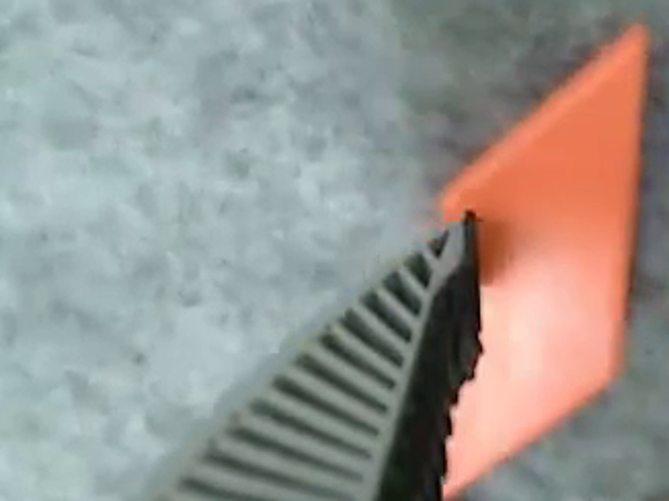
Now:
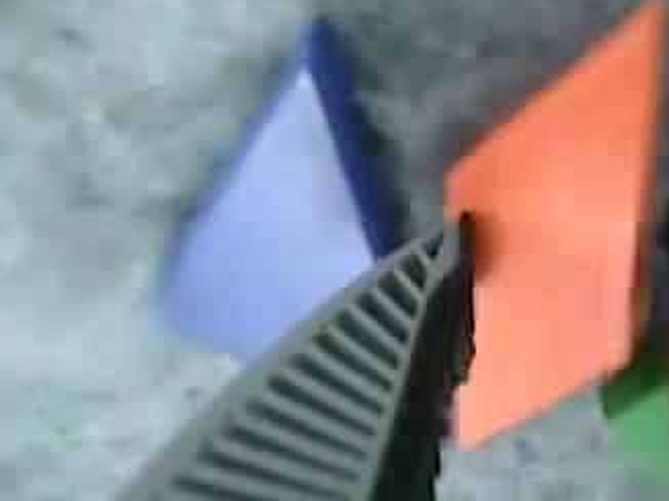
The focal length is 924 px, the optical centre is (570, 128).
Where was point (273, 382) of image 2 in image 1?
on the gripper
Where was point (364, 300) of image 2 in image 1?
on the gripper
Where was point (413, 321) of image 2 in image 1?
on the gripper
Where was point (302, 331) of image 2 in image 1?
on the gripper
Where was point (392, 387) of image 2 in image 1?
on the gripper
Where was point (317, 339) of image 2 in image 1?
on the gripper
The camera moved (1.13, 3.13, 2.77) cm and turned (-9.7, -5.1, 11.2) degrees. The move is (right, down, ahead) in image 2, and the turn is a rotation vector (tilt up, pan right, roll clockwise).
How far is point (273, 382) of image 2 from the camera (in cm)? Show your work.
In image 1: it moves with the camera, so can't triangulate
Estimated depth ≈ 9.3 cm
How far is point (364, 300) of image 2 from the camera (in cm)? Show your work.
In image 1: it moves with the camera, so can't triangulate
Estimated depth ≈ 10.4 cm
